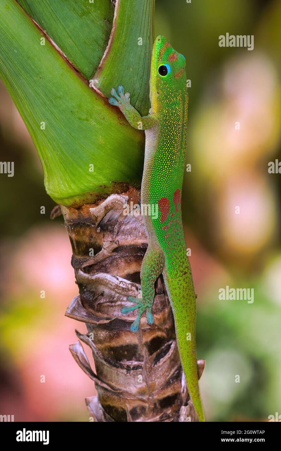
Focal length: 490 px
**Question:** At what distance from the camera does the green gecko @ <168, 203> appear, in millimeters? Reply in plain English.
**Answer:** Somewhere near 148 mm.

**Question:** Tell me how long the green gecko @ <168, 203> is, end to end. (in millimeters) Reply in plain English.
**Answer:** Maybe 115 mm.

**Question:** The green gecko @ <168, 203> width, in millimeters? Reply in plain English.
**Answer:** The green gecko @ <168, 203>: about 11 mm.

